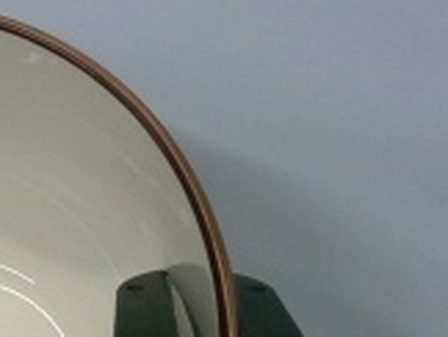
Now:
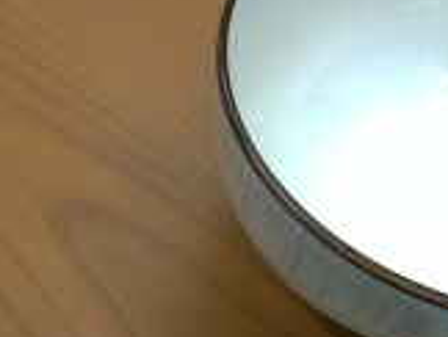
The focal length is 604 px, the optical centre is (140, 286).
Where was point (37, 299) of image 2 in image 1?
out of view
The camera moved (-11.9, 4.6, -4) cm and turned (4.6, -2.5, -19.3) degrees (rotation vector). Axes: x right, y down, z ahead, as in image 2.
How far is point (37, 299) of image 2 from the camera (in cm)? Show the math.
Match in image 1: out of view, so can't triangulate
Estimated depth ≈ 17.3 cm
